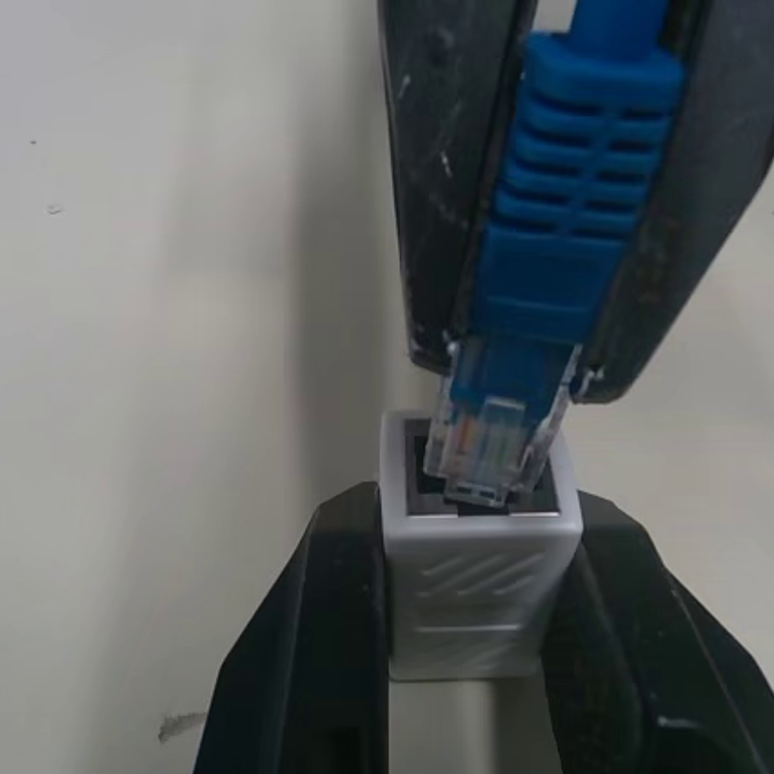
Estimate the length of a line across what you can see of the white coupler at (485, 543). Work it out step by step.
True size ≈ 2.0 cm
Edge pixels: (383, 548), (579, 539)
Apparent size = √((579 - 383)² + (548 - 539)²) = 196 px
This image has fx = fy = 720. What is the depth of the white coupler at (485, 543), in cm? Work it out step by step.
Depth = focal length · true size / apparent size = 720 · 2.0 / 196 = 7.3 cm
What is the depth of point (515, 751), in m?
0.089
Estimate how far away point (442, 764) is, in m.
0.088
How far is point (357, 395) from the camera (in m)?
0.121
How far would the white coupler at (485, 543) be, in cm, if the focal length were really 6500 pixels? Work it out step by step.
Depth = focal length · true size / apparent size = 6500 · 2.0 / 196 = 66.3 cm
